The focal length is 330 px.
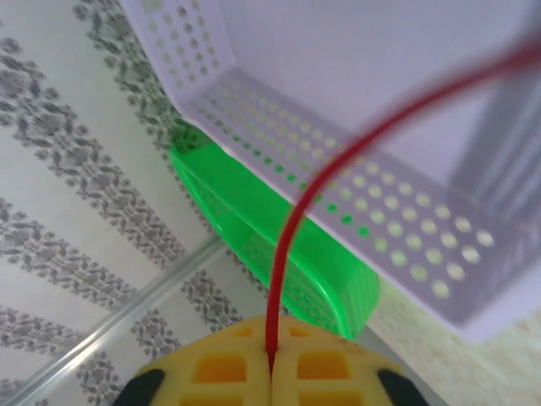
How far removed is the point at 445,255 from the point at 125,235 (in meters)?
0.548

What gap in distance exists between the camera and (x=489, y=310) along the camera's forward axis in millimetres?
147

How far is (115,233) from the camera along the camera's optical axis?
0.588 meters

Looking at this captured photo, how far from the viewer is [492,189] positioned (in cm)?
20.3

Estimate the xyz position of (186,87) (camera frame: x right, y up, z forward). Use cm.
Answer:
(-8.8, 12.4, 34.4)

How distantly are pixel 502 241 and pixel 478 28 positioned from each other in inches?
4.88

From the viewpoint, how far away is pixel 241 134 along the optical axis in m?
0.308

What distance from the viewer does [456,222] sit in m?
0.216

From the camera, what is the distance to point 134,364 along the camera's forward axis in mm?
695

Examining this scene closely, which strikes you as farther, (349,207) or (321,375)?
(349,207)

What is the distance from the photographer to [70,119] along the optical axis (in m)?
0.411

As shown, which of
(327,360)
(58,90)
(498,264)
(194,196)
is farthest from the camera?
(194,196)

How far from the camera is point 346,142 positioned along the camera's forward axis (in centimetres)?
27.4

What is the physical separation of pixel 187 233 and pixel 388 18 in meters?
0.623

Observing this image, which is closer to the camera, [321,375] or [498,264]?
[321,375]

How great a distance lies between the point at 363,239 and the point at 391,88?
10.1 cm

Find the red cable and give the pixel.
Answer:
(296, 220)

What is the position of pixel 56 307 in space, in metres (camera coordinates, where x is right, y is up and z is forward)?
(-0.392, -0.184, 0.601)
